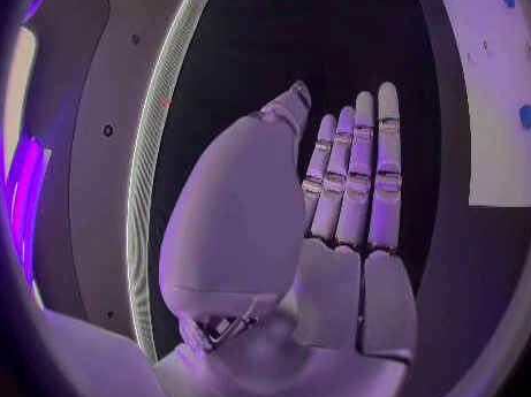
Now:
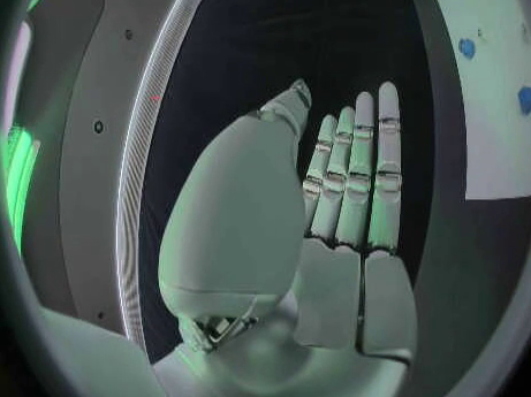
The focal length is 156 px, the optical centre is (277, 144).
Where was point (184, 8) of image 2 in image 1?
[190, 11]
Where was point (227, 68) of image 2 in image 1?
[235, 70]
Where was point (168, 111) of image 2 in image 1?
[177, 113]
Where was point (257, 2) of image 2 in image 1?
[263, 4]
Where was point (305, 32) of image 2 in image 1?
[312, 33]
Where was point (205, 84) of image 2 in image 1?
[213, 86]
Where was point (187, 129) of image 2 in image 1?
[196, 131]
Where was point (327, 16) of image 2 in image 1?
[333, 16]
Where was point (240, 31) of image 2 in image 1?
[246, 33]
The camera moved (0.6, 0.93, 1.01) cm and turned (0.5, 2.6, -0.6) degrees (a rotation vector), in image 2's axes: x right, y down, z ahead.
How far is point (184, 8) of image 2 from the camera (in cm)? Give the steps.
Match in image 1: (190, 11)
Lens distortion: too large to triangulate
Depth by eye ≈ 104.4 cm
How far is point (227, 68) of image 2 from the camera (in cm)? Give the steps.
Match in image 1: (235, 70)
Lens distortion: too large to triangulate
Depth by eye ≈ 79.2 cm
